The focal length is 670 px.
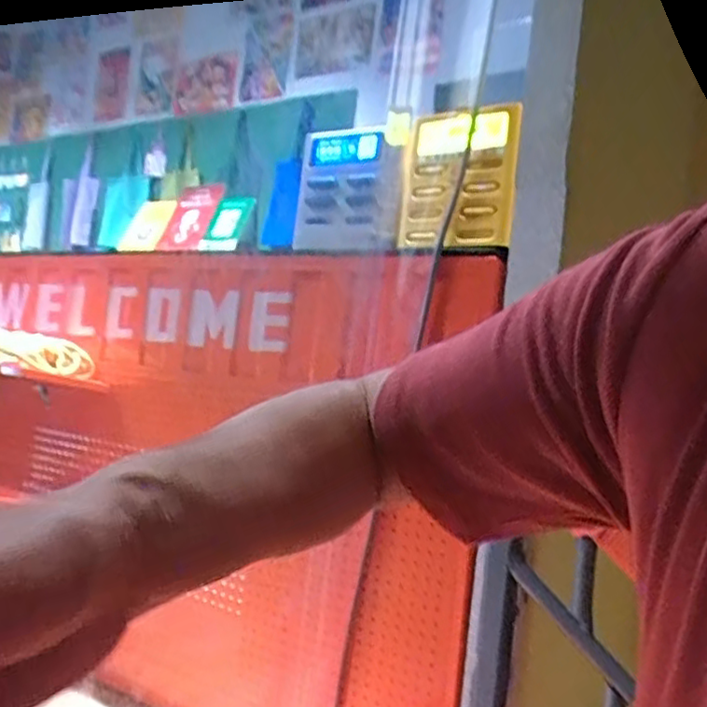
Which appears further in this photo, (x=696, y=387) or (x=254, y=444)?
(x=254, y=444)

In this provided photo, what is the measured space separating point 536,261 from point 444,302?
6.91 inches

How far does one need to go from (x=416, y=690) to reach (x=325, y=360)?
66.5 centimetres

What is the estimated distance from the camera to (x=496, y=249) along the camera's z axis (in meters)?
1.194

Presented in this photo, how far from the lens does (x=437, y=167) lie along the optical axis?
49.62 inches

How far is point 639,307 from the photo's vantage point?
24.6 centimetres

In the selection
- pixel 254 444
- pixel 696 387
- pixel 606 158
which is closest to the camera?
pixel 696 387

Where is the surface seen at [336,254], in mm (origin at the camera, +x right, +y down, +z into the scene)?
(-36, -206, 1381)

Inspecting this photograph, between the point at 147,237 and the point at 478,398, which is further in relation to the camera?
the point at 147,237

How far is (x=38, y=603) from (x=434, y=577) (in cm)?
110.2

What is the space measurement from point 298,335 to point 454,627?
63.8 centimetres

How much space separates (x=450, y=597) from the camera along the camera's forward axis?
1.192 metres

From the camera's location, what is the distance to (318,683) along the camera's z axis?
1.204 m

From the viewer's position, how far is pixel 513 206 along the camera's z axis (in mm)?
1190

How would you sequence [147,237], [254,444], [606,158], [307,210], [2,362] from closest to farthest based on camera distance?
[254,444]
[606,158]
[307,210]
[2,362]
[147,237]

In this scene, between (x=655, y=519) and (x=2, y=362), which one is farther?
(x=2, y=362)

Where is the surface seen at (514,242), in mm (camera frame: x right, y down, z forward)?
(282, -194, 1168)

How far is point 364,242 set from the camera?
1.400 m

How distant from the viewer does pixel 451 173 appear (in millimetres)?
1250

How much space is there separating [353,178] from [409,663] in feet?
3.100

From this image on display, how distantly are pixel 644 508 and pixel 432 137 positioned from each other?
3.822 ft

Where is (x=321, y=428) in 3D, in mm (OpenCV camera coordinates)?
(-16, 38, 339)

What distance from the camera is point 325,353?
1.442 metres
